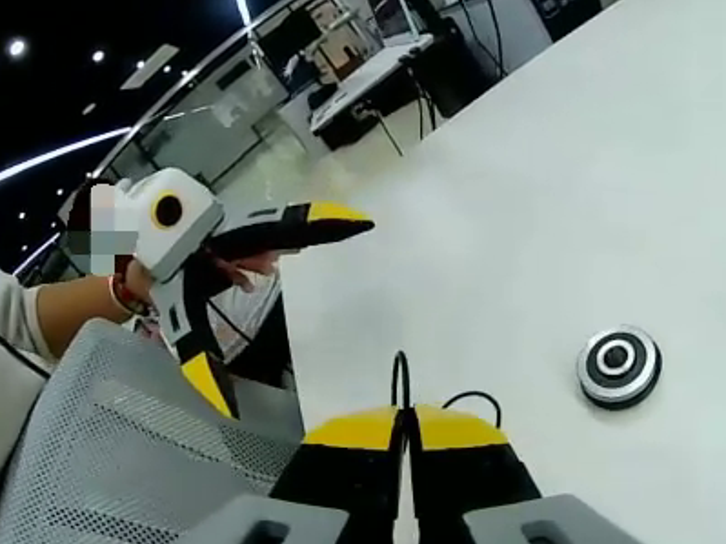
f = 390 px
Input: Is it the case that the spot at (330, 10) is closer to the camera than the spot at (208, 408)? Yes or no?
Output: No
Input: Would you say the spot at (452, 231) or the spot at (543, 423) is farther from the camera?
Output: spot at (452, 231)
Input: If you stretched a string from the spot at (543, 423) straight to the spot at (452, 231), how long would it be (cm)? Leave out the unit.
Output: 20.8
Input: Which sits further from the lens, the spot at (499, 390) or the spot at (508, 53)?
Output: spot at (508, 53)
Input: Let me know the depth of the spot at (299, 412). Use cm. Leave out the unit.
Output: 32.4
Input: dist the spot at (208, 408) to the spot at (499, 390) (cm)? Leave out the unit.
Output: 21.1
